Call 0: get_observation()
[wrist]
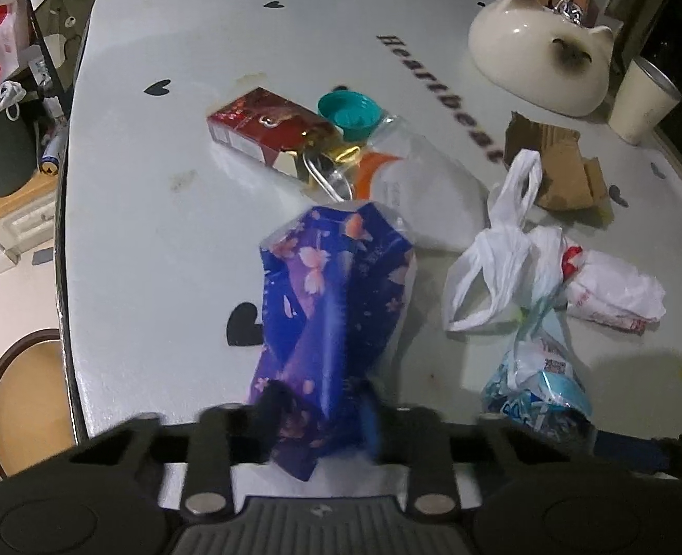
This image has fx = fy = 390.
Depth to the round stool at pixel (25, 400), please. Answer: approx. 42.6 centimeters
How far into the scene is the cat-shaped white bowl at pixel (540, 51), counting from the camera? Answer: approx. 30.9 centimeters
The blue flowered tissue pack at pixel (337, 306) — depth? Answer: approx. 13.6 centimeters
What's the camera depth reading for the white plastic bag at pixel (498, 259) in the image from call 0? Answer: approx. 19.9 centimeters
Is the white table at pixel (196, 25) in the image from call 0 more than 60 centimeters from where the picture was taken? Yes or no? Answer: no
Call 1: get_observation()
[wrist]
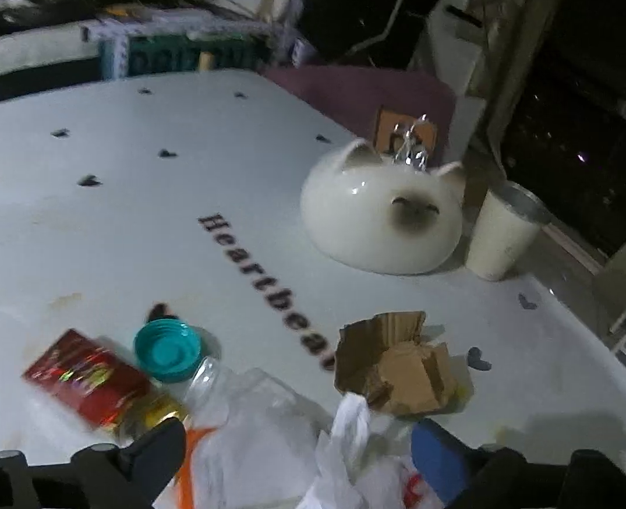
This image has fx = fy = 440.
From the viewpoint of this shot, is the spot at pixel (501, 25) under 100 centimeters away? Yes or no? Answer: no
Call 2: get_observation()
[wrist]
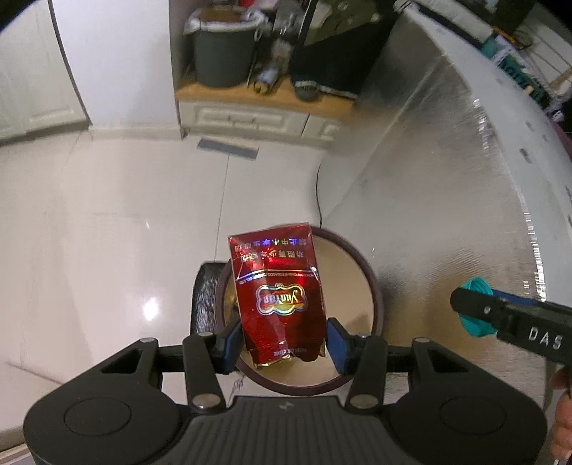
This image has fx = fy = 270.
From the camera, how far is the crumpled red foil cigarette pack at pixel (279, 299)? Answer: approx. 14.6 centimeters
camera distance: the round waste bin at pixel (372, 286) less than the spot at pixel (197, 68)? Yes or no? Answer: yes
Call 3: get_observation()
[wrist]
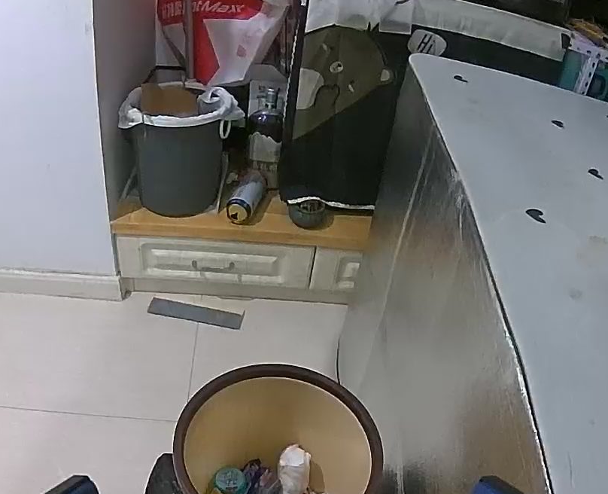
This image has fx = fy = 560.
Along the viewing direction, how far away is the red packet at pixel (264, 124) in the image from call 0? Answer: approx. 24.8 centimeters
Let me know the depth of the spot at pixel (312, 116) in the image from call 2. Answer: approx. 88.9 centimeters
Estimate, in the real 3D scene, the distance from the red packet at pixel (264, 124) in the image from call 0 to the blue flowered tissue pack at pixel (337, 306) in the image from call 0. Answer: approx. 16.9 centimeters
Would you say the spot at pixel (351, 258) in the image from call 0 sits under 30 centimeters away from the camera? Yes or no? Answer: yes
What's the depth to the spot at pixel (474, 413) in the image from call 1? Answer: approx. 33.1 centimeters
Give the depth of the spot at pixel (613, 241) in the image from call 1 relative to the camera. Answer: approx. 210.9 centimeters
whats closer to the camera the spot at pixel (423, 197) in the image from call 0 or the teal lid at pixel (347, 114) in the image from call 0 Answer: the spot at pixel (423, 197) in the image from call 0
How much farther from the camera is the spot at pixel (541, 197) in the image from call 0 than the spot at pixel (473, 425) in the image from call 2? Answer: 23.1 centimeters
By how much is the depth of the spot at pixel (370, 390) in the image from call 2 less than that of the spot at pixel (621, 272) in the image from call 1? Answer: 197.0 centimeters
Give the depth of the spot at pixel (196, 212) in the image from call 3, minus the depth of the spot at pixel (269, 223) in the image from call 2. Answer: 41.3 centimeters
